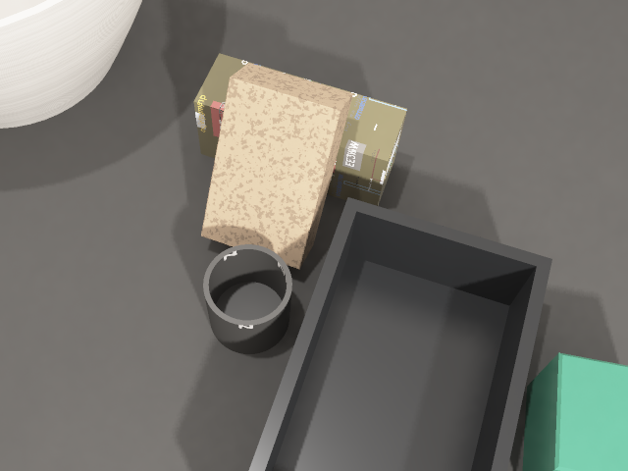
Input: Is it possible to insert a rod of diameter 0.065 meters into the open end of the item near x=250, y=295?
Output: Nope
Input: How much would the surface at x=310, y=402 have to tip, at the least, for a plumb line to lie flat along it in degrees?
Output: ~90°
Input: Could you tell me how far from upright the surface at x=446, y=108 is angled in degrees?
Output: ~90°
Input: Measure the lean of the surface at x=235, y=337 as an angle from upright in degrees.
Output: ~1°
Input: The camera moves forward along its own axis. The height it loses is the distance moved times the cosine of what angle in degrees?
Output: ~28°
